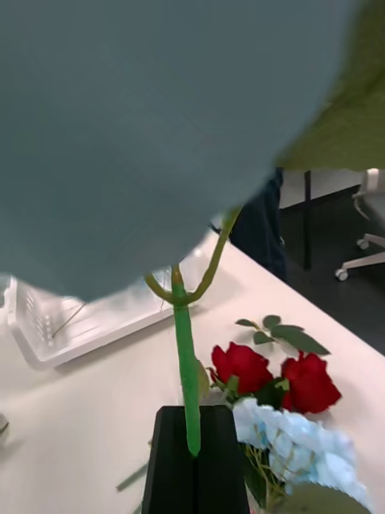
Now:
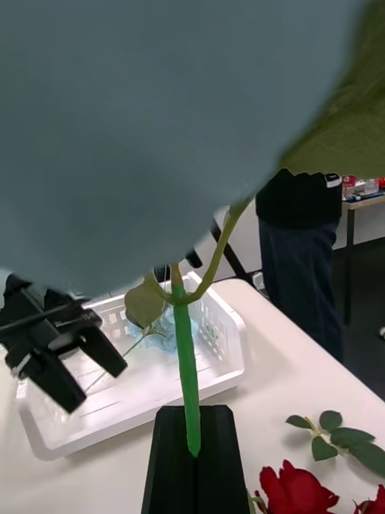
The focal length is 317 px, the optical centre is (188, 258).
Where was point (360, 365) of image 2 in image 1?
[316, 301]
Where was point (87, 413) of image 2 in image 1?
[71, 336]
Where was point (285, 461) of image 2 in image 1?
[230, 342]
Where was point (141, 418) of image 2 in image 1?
[119, 333]
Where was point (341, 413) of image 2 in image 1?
[280, 316]
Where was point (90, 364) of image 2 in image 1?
[69, 301]
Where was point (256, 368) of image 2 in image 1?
[214, 291]
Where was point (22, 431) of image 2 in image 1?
[15, 356]
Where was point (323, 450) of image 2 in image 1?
[263, 339]
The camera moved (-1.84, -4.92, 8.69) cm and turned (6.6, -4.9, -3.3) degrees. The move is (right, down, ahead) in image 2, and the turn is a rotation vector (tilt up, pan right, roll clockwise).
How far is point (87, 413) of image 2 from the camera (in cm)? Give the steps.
Match in image 1: (71, 336)
Lens distortion: small
Corrected for the turn = (71, 336) rotated by (-6.6, 4.9, 3.3) degrees = (92, 367)
Shift in y = 367 - 413 = -46 px
Pixels from centre = 367 - 258 = 109 px
Depth = (focal length * move down - pixels from centre * move ahead) / shift = (317 * (-4.92) - 109 * 8.69) / (-46) = (-1559.64 - 947.21) / (-46) = -2506.85 / (-46) = 54.5 cm
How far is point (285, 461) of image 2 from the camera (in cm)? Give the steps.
Match in image 1: (230, 342)
Lens distortion: small
Corrected for the turn = (230, 342) rotated by (-6.6, 4.9, 3.3) degrees = (254, 387)
Shift in y = 387 - 461 = -74 px
Pixels from centre = 387 - 258 = 129 px
Depth = (focal length * move down - pixels from centre * move ahead) / shift = (317 * (-4.92) - 129 * 8.69) / (-74) = (-1559.64 - 1121.01) / (-74) = -2680.65 / (-74) = 36.2 cm
